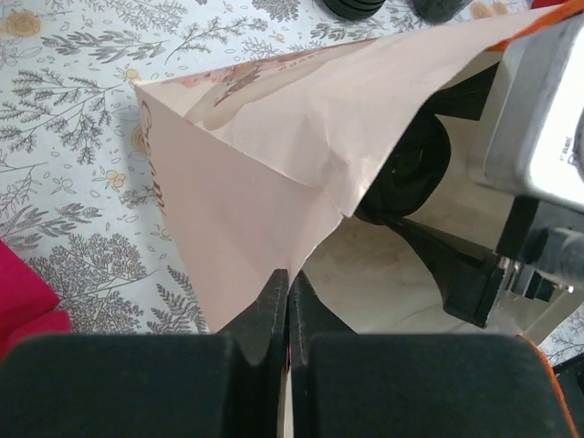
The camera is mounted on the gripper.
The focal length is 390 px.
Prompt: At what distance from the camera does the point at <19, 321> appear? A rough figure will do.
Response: 30 cm

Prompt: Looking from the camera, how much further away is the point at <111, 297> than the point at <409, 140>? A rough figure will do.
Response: 8 cm

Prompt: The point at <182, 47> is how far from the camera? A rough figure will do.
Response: 41 cm

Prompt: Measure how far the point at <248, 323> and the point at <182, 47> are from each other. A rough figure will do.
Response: 39 cm

